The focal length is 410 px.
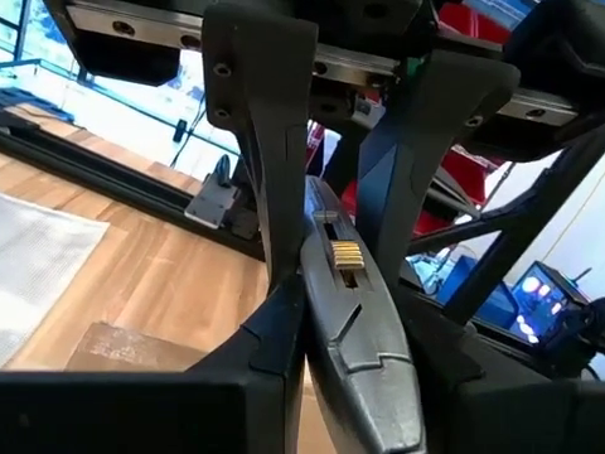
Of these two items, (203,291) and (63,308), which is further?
(203,291)

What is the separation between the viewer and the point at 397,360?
0.236ft

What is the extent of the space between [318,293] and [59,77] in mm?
3531

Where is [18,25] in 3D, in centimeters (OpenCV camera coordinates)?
(-189.8, -134.3, 270.7)

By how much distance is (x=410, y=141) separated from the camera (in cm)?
12.2

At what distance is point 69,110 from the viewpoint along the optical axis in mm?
2711

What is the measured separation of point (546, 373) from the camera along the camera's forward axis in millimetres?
676

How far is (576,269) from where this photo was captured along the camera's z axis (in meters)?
2.528

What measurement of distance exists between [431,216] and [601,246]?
197.6 centimetres

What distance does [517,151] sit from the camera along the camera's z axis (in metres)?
0.175

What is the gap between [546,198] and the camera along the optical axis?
53.8cm

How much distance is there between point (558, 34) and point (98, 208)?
526 mm

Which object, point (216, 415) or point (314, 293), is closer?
point (216, 415)

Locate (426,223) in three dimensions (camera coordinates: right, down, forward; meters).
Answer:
(0.345, -0.009, 1.135)

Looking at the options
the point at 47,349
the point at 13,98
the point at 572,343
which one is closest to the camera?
the point at 47,349

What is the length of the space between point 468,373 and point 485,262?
1.940ft

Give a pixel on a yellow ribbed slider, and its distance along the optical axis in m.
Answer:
[347,256], 0.096 m

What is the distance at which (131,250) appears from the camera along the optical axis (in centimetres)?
48.4
